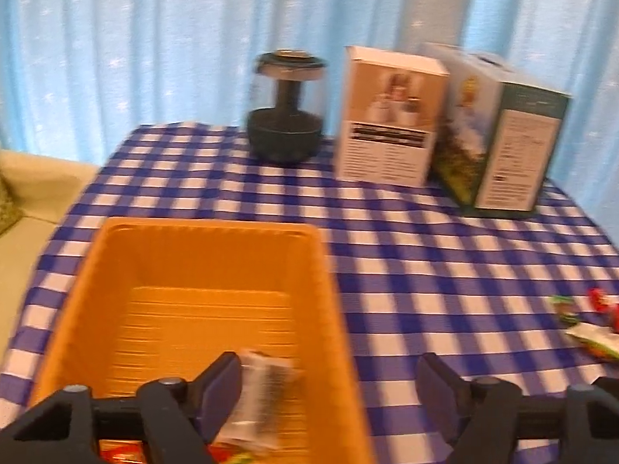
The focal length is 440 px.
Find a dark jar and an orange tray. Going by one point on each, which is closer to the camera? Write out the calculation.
Dark jar: pixel (288, 119), depth ≈ 63.9 cm
Orange tray: pixel (209, 230), depth ≈ 39.4 cm
Comparison: 39.4 < 63.9
Answer: orange tray
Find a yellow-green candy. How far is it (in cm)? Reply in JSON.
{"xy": [232, 461], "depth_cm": 27.3}
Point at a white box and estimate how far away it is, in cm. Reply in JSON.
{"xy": [390, 119], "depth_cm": 59.4}
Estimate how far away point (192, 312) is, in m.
0.393
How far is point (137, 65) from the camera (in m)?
0.887
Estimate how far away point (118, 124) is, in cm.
98.4
